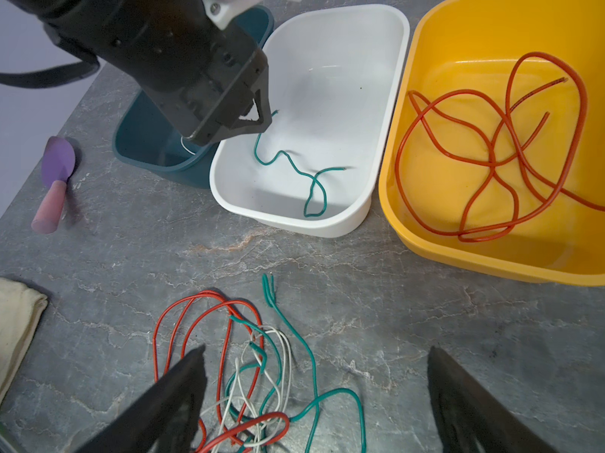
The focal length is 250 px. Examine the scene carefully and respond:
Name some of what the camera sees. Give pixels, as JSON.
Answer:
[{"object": "single green cable", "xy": [294, 165]}, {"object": "red-orange cables", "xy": [493, 161]}]

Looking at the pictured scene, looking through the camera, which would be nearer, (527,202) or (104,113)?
(527,202)

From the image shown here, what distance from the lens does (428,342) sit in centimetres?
20.5

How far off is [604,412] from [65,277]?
568 millimetres

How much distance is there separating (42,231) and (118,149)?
7.04 inches

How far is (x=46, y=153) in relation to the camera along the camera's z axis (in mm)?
482

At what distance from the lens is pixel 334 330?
0.760ft

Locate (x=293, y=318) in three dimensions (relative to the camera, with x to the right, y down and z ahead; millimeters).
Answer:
(-7, 83, 248)

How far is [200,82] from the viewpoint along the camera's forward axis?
149 millimetres

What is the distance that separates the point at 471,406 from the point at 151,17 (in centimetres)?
17.9

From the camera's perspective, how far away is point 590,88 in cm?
20.6

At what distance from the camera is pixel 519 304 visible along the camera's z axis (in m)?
0.192

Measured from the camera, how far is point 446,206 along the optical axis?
0.751 feet

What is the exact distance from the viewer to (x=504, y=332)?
0.623ft

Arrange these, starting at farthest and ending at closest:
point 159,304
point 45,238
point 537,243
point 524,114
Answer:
point 45,238, point 159,304, point 524,114, point 537,243

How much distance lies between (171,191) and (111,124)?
0.238 meters

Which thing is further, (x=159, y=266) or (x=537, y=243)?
(x=159, y=266)

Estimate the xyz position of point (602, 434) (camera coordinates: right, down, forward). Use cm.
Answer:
(19.3, 12.6, 15.7)
